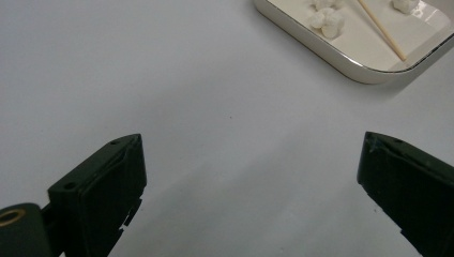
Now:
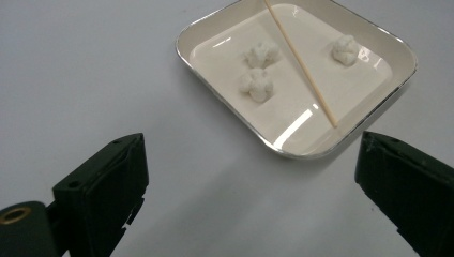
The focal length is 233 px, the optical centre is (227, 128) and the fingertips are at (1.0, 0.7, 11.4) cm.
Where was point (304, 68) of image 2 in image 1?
[368, 14]
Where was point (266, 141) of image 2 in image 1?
[350, 59]
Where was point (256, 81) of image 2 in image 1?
[330, 16]
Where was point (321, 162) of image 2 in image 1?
[394, 87]
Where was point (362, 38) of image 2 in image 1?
out of view
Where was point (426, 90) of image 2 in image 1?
out of view
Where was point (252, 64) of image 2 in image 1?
[319, 8]
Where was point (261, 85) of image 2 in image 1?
[336, 18]
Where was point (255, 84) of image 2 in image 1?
[330, 18]
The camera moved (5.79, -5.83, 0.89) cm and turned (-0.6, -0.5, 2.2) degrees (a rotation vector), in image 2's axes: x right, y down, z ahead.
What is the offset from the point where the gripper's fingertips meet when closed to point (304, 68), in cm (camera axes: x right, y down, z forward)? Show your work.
In image 1: (368, 14)
Lens distortion: small
Corrected for the turn = (368, 14) rotated by (0.6, 0.5, -2.2) degrees = (367, 5)
Parallax in x = 367 - 304 = 63 px
Pixels from centre = 367 - 227 = 140 px
Depth = (focal length · move right - pixels from centre · move ahead) / parallax = (233 · 5.79 - 140 · 0.89) / 63 = (1349.07 - 124.6) / 63 = 1224.47 / 63 = 19.4 cm
Right of the camera = (x - centre x) · depth / focal length = (304 - 227) · 19.4 / 233 = 6.4 cm
Down from the camera = (y - centre y) · depth / focal length = (68 - 128) · 19.4 / 233 = -5.0 cm
From the fingertips = (right, down, depth) - fingertips = (6.4, -5.0, 19.4) - (1.0, 0.7, 11.4) = (5.4, -5.7, 8.0) cm
If I closed now, would that point be between the fingertips? no
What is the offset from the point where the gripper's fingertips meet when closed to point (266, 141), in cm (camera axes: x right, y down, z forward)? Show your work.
In image 1: (350, 59)
Lens distortion: small
Corrected for the turn = (350, 59) rotated by (0.6, 0.5, -2.2) degrees = (350, 51)
Parallax in y = 51 - 141 = -90 px
Pixels from centre = 51 - 128 = -77 px
Depth = (focal length · move down - pixels from centre · move ahead) / parallax = (233 · (-5.83) - (-77) · 0.89) / (-90) = (-1358.39 - (-68.53)) / (-90) = -1289.86 / (-90) = 14.3 cm
Right of the camera = (x - centre x) · depth / focal length = (266 - 227) · 14.3 / 233 = 2.4 cm
Down from the camera = (y - centre y) · depth / focal length = (141 - 128) · 14.3 / 233 = 0.8 cm
From the fingertips = (right, down, depth) - fingertips = (2.4, 0.8, 14.3) - (1.0, 0.7, 11.4) = (1.4, 0.1, 2.9) cm
If I closed now, would that point be between the fingertips? no
